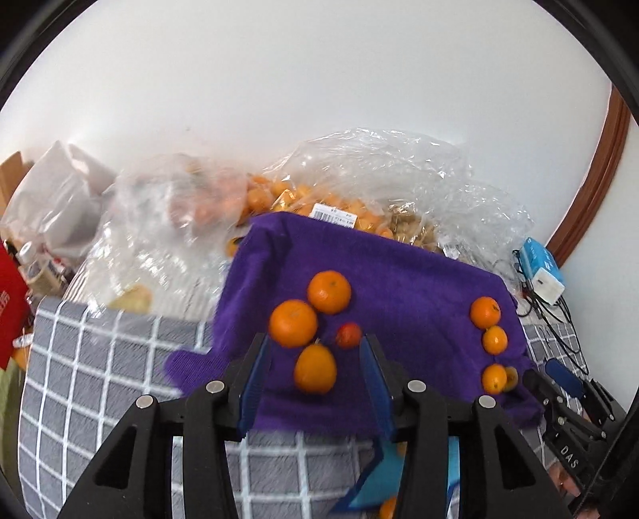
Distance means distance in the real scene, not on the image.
Q: Measure the straight-line distance from the point at column 152, row 410 to the point at column 204, row 401.
A: 1.9 centimeters
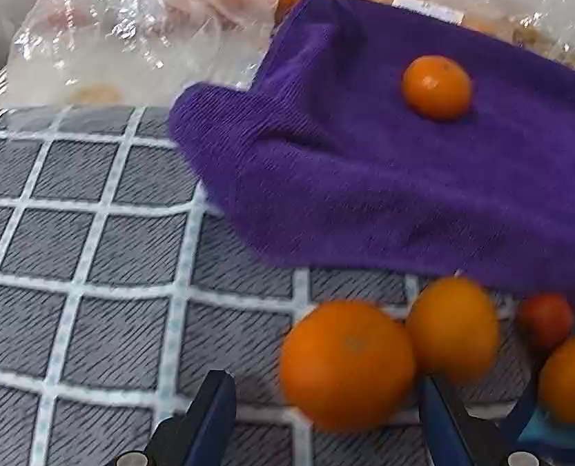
Q: Measure the straight-line distance from the point at column 442, row 38 to the point at column 357, row 405.
(a) 38.4 centimeters
(b) 18.5 centimeters
(c) 55.3 centimeters
(d) 26.6 centimeters
A: d
